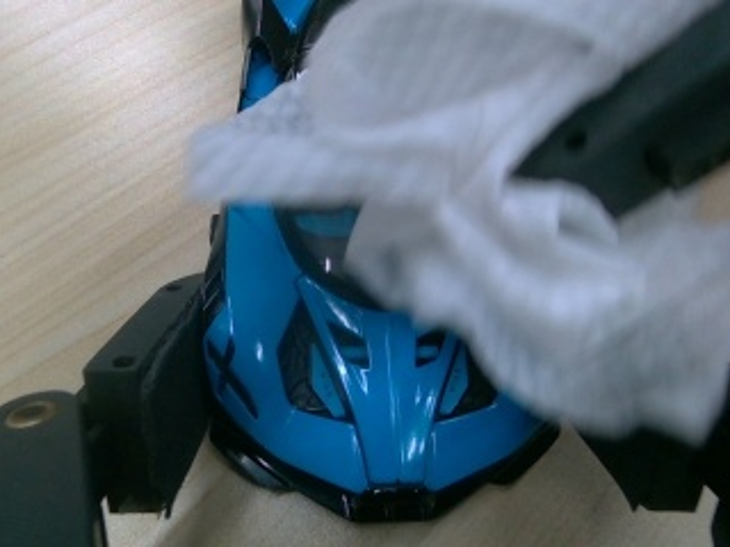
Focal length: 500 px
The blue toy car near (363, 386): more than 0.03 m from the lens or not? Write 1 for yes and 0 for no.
1
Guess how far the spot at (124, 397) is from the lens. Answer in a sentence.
The distance from the camera to the spot at (124, 397) is 0.060 m.
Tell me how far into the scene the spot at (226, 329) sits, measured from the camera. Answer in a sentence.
The distance from the camera to the spot at (226, 329) is 0.077 m.
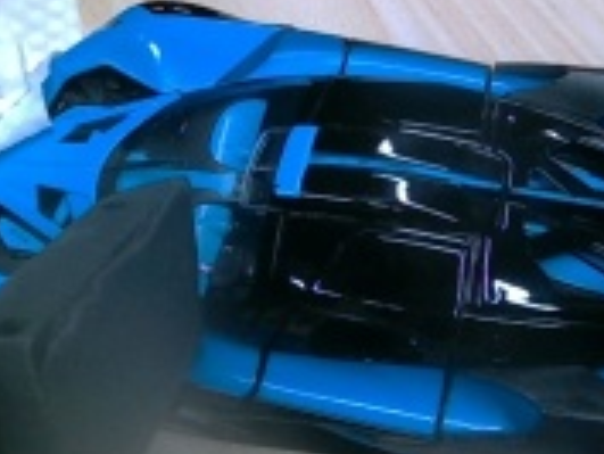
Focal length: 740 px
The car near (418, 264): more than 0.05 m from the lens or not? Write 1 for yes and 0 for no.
1
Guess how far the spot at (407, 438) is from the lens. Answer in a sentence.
The distance from the camera to the spot at (407, 438) is 0.098 m.
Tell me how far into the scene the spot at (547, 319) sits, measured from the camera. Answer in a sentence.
The distance from the camera to the spot at (547, 319) is 0.092 m.
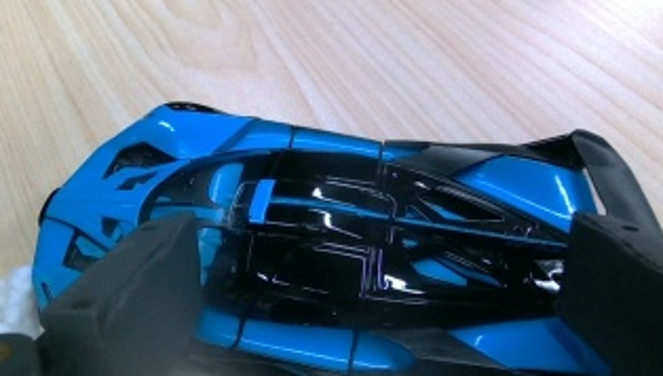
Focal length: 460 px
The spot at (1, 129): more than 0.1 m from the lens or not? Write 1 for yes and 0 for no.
1
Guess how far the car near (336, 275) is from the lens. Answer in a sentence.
The distance from the camera to the car near (336, 275) is 0.095 m.
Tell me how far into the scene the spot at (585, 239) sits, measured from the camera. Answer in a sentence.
The distance from the camera to the spot at (585, 239) is 0.077 m.
